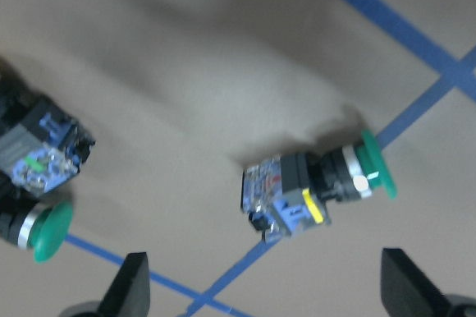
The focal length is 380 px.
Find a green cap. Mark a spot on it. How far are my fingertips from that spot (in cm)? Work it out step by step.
Where the fingertips would meet: at (261, 258), depth ≈ 16.0 cm
Green cap: at (369, 155), depth ≈ 19.2 cm
Forward = object depth - fingertip depth = 19.2 - 16.0 = 3.2 cm
Right of the fingertips ≈ 5.7 cm
Down from the fingertips ≈ -4.1 cm
Straight-line distance = √(forward² + right² + down²) = √(3.2² + 5.7² + (-4.1)²) = 7.7 cm
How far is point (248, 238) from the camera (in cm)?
26.2
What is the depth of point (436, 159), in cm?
22.0
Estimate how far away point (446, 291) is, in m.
0.280
